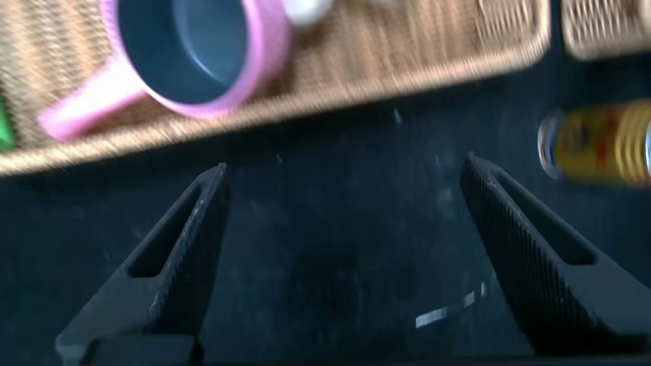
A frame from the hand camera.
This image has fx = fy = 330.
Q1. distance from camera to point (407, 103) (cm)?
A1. 28.7cm

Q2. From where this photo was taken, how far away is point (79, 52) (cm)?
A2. 22.1cm

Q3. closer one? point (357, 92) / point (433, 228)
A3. point (357, 92)

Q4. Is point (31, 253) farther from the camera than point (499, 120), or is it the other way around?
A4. point (499, 120)

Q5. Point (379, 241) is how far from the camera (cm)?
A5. 29.5cm

